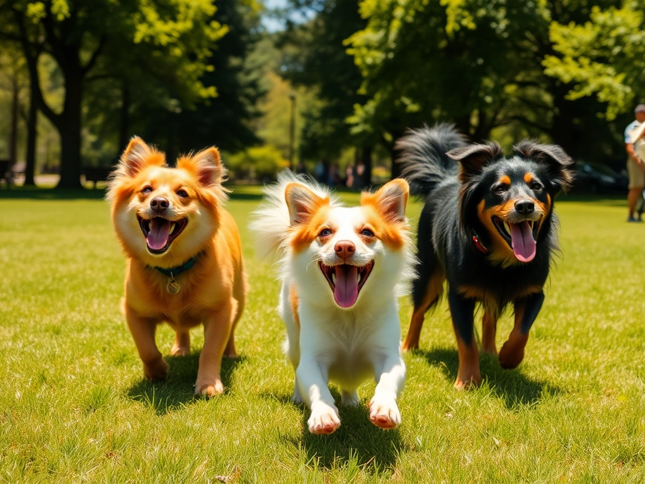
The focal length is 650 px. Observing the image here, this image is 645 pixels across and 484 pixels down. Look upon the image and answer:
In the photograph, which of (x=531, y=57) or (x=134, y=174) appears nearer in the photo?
(x=134, y=174)

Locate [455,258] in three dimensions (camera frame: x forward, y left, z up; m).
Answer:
(4.76, -0.99, -0.12)

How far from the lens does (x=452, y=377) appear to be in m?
4.77

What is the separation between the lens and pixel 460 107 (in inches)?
1170

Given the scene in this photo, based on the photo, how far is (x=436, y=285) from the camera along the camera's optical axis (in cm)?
561

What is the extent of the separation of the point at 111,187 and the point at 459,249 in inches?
101

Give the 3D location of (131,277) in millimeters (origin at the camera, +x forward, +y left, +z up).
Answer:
(4565, 1322, -247)

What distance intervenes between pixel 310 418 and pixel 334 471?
11.3 inches

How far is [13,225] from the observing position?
15.5m

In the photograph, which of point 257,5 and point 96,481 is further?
point 257,5

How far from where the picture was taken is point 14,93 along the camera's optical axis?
48738 mm

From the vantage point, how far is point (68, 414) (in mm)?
3824

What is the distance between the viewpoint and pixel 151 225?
14.4 feet

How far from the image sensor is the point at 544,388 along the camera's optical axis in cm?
431

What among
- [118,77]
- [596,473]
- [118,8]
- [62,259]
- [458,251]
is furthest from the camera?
[118,77]

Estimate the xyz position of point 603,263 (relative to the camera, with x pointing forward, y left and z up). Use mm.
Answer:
(10170, -4512, -340)

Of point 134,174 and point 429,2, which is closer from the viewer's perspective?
point 134,174

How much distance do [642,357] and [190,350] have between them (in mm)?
3761

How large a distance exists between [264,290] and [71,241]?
624cm

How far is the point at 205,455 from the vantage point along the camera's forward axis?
3.23 meters

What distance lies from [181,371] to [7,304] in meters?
2.98

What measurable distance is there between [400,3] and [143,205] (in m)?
28.2

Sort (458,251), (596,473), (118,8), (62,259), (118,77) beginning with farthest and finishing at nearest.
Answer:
(118,77), (118,8), (62,259), (458,251), (596,473)
